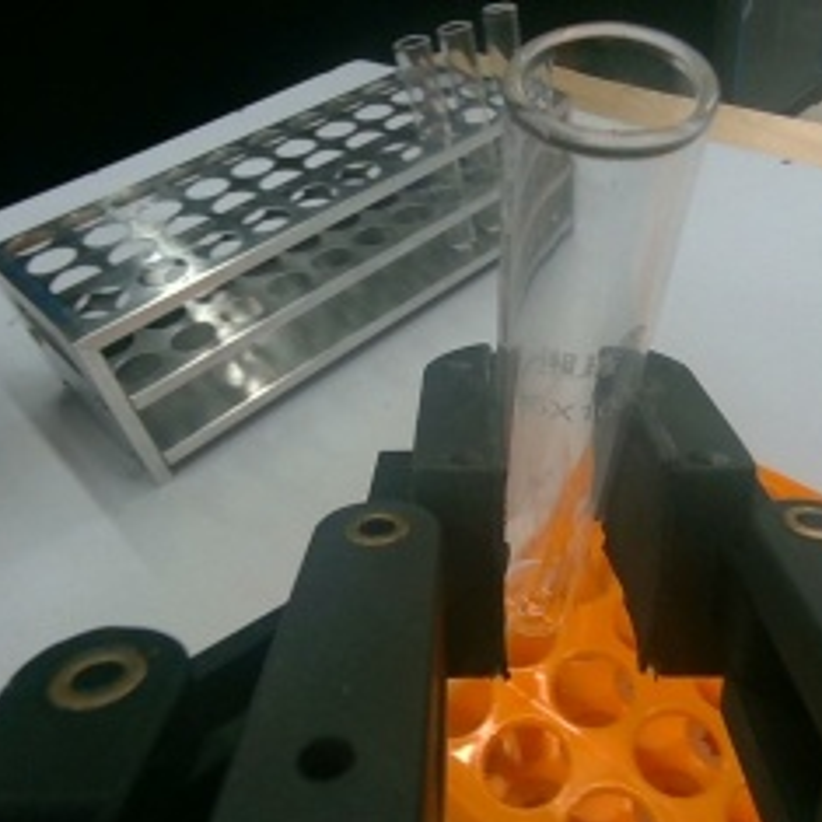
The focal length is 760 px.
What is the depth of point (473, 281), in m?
0.38
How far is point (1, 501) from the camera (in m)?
0.30
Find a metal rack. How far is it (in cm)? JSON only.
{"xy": [201, 288], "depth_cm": 27.6}
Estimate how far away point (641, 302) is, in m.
0.07
